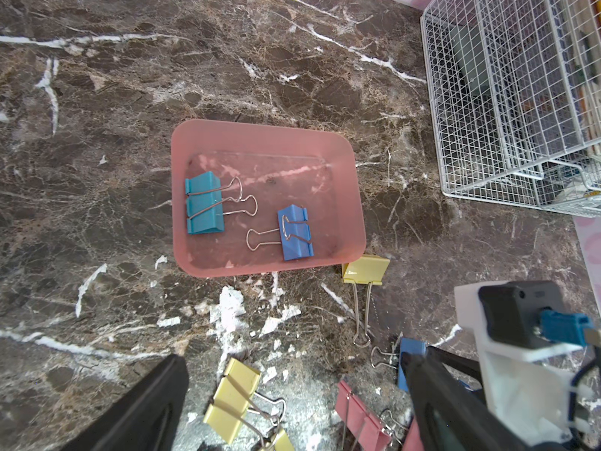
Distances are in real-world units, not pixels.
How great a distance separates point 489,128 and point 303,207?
380 mm

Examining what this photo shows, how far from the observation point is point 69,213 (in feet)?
0.70

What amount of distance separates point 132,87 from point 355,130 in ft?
0.84

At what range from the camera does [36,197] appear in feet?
0.68

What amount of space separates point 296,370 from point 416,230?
0.737 ft

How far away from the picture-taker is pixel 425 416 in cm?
9.1

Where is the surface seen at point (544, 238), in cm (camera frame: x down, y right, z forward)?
(2.0, 41.9, 43.9)

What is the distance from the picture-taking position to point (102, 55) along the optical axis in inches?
9.72

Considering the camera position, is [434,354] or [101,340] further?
[434,354]

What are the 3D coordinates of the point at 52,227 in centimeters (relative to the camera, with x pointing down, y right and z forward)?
(0.2, -20.6, 20.7)

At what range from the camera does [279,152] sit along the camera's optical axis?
29.2 centimetres

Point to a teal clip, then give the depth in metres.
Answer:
(203, 203), 0.238 metres

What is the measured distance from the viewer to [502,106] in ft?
1.01

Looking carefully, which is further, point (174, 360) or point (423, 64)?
point (423, 64)

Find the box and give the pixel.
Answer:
[257, 133]

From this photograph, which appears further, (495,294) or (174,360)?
(495,294)

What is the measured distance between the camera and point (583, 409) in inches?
6.47

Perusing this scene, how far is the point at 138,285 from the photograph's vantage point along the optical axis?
0.725 ft
